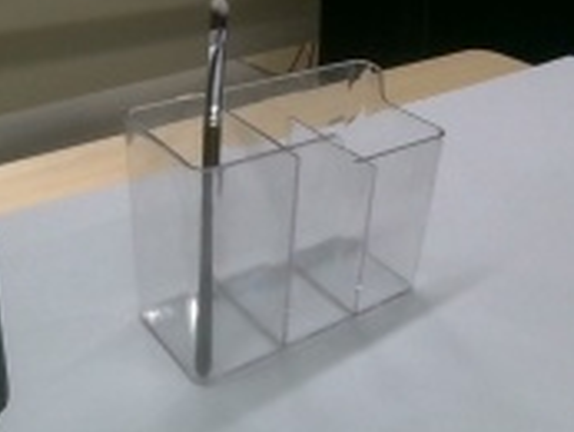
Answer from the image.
the holder at pixel <290, 217> depth: 27.7 centimeters
farther from camera (the spot at pixel <210, 317> vs the spot at pixel <141, 18>): the spot at pixel <141, 18>
depth at the spot at pixel <562, 127>: 54.4 centimeters
direct distance the holder at pixel <290, 217>–the spot at pixel <562, 127>: 34.2 centimeters
sensor-to-spot at pixel <373, 244> distance: 31.9 centimeters
estimated 3D distance, the spot at pixel <38, 144> to the spot at pixel <539, 38>: 112.1 centimeters
nearest to cam (the spot at pixel <539, 38>|the spot at pixel <111, 41>): the spot at pixel <539, 38>
